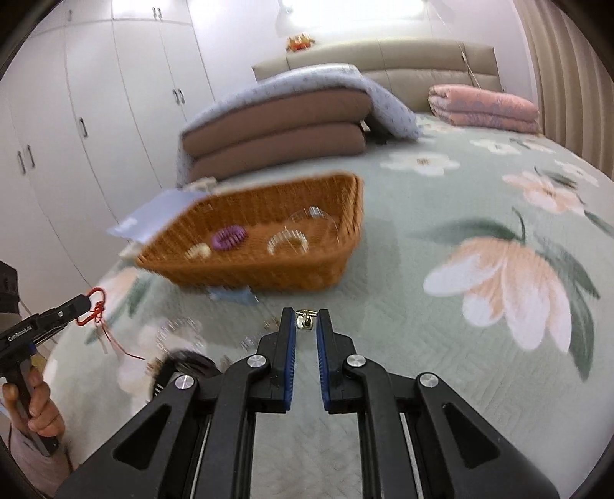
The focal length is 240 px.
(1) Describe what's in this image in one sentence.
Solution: A robot gripper reaches over a bed with a floral cover, where an open brown box holds a few hair ties or bracelets, with small items lying in front of it, folded bedding behind and white wardrobes to the left.
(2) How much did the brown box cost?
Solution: Can't tell its price from a photo.
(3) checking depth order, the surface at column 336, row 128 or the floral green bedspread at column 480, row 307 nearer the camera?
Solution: The floral green bedspread at column 480, row 307 is in front.
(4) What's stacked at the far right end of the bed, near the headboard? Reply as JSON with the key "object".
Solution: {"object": "folded pink blankets or towels"}
